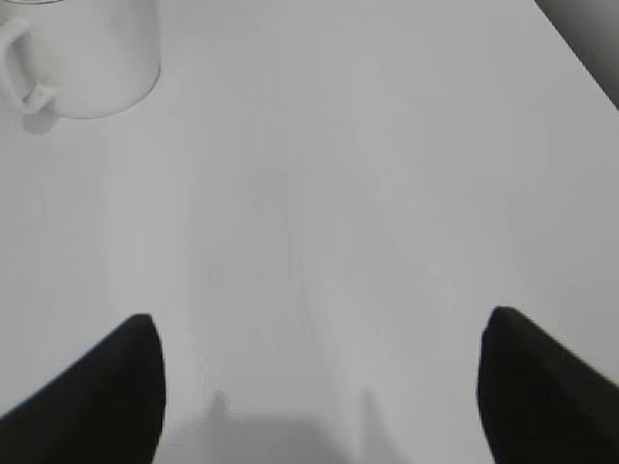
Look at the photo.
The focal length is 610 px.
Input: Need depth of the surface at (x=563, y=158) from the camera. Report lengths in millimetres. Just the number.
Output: 364
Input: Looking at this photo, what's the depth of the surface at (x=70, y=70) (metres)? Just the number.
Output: 0.374
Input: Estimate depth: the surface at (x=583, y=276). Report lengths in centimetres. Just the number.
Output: 31.6
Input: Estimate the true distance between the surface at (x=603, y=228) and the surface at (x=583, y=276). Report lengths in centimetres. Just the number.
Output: 3.5
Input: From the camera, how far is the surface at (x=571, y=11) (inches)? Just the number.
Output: 19.5
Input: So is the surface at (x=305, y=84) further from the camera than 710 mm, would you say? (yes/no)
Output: No.
